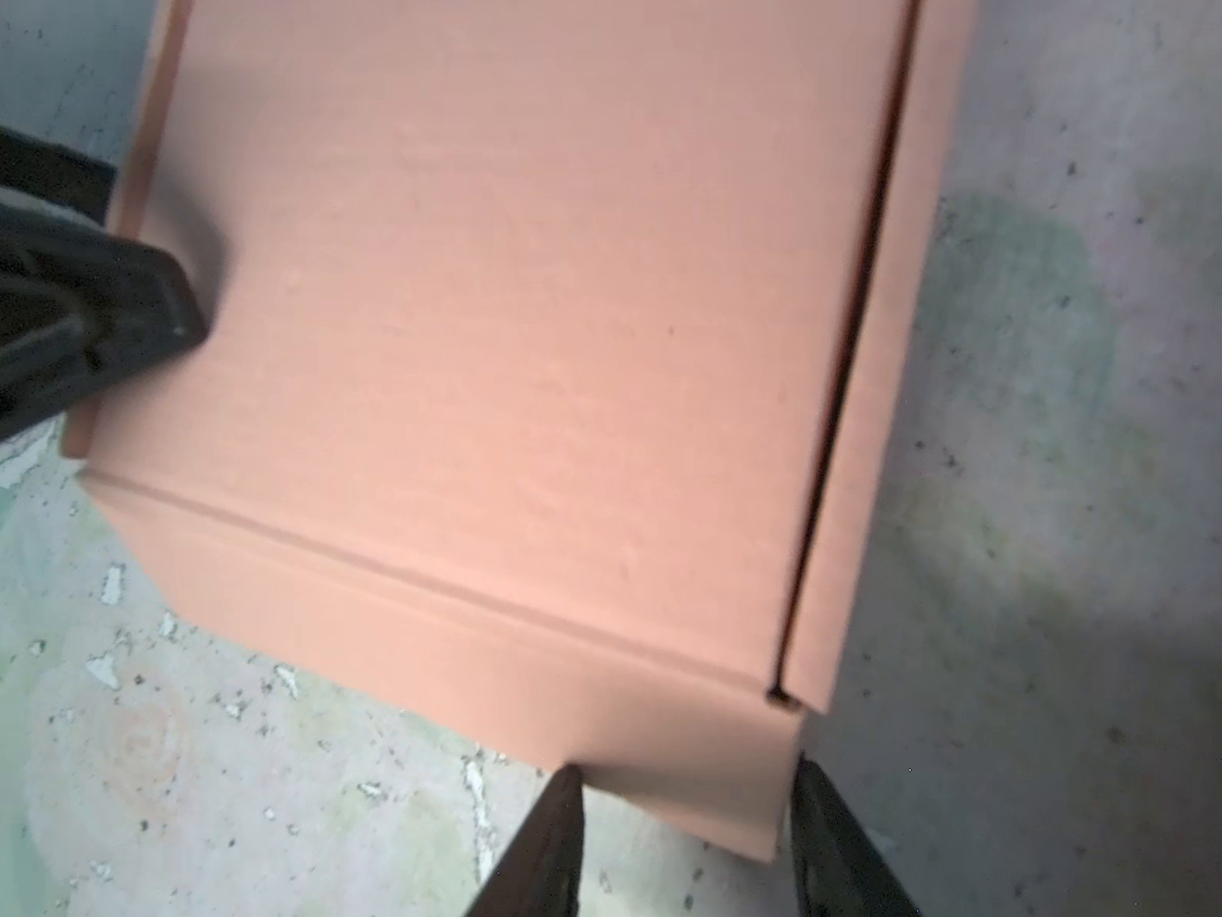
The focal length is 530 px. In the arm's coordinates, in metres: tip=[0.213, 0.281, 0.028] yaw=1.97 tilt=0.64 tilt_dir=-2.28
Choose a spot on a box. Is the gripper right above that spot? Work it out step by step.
Box: pixel (499, 472)
Spot straight below the gripper: (675, 792)
Offset right in the image ≈ -0.017 m
Offset up in the image ≈ 0.050 m
Image right, in the arm's axes = (cos(yaw), sin(yaw)) = (cos(1.97), sin(1.97)) = (-0.389, 0.921)
Image up, in the arm's axes = (-sin(yaw), cos(yaw)) = (-0.921, -0.389)
Move = offset right * image right + offset up * image up = -0.017 * (-0.389, 0.921) + 0.050 * (-0.921, -0.389) = (-0.039, -0.035) m
New position = tip + move = (0.213, 0.281) + (-0.039, -0.035) = (0.174, 0.246) m
Distance to move = sqrt((-0.039)^2 + (-0.035)^2) = 0.052 m
Lined up (within 0.02 m)? 0.052 >= 0.02, so no
